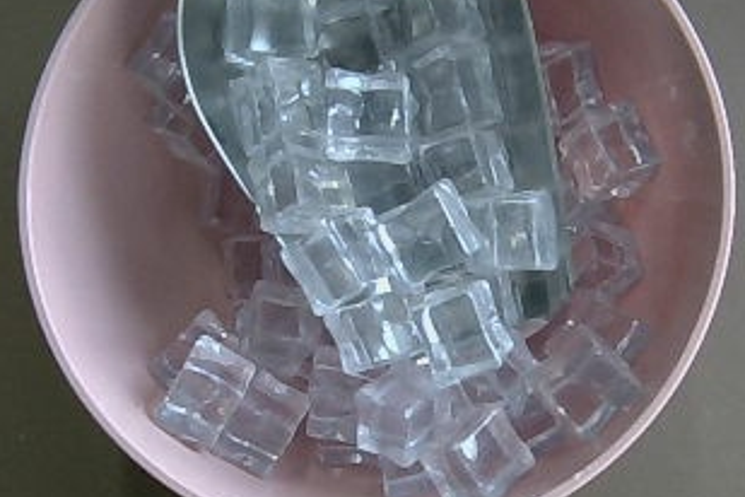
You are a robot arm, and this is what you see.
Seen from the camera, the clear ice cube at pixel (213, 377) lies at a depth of 33.3 cm.
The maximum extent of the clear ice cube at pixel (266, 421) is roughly 2.8 cm.
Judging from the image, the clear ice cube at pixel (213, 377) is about 3.2 cm long.
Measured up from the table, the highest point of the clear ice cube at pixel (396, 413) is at 8.1 cm.
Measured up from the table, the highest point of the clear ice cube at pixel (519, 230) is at 9.0 cm.
